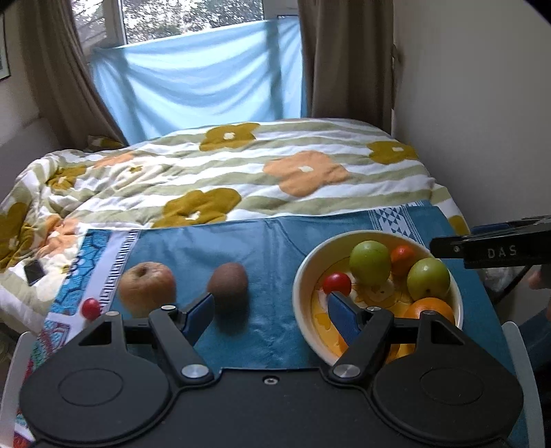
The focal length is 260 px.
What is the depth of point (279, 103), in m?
1.406
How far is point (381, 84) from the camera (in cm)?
113.2
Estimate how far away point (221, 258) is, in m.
0.348
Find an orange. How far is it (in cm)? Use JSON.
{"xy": [417, 305], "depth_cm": 22.4}
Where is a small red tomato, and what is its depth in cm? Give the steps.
Pixel: (339, 282)
Edges: (323, 282), (351, 284)
Size in pixels = sqrt((351 - 323)^2 + (284 - 282)^2) = 28 px
Real size: about 3.2 cm
Distance = focal length * real size / size in pixels = 260 * 3.2 / 28 = 29.7 cm
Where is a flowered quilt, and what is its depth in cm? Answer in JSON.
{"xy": [309, 165], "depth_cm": 86.3}
